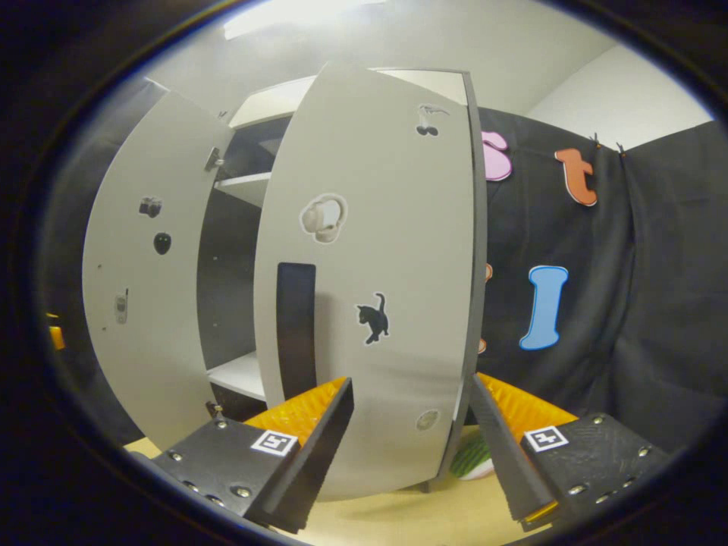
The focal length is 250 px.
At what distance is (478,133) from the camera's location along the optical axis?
297 millimetres

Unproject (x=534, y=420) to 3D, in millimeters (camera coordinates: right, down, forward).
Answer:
(69, 73, 66)

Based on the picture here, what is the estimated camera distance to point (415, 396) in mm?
273

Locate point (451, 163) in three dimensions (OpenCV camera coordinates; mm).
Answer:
(112, -171, 283)

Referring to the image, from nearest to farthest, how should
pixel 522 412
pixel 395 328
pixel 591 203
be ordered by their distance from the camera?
pixel 522 412 → pixel 395 328 → pixel 591 203

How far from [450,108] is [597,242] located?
0.749m

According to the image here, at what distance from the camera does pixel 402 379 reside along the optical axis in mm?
268

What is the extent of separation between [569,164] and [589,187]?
0.128 m

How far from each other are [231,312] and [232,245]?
17.6 cm

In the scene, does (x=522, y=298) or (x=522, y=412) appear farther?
(x=522, y=298)

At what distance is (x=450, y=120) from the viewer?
0.935 ft

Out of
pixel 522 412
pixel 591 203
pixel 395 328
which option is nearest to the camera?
pixel 522 412

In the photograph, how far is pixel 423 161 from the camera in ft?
0.885

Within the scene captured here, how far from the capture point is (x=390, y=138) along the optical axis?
25.3cm

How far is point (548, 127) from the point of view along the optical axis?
58.2 centimetres

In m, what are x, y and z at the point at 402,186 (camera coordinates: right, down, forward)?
(0.041, -0.113, 0.261)

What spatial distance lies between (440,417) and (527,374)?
1.859ft

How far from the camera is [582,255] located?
569 mm

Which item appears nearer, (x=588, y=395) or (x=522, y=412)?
(x=522, y=412)

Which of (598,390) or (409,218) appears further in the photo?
(598,390)

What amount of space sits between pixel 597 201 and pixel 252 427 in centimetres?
106.7

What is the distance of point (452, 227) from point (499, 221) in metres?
0.457

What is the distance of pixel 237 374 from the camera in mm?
445
